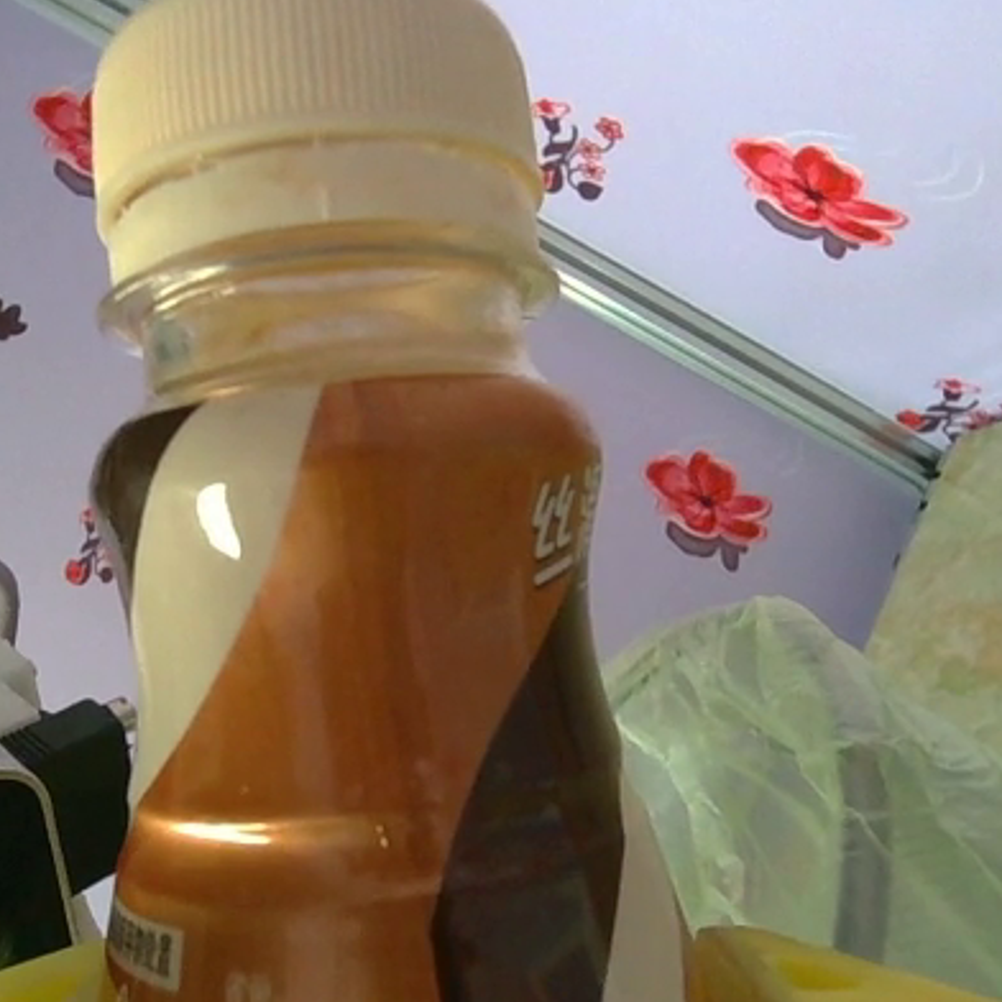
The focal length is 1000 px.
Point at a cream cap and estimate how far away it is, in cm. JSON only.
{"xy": [264, 103], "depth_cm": 6.0}
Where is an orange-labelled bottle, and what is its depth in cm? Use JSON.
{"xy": [400, 982], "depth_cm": 5.5}
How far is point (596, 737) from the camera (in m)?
0.063
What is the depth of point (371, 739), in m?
0.055
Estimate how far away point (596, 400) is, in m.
0.842
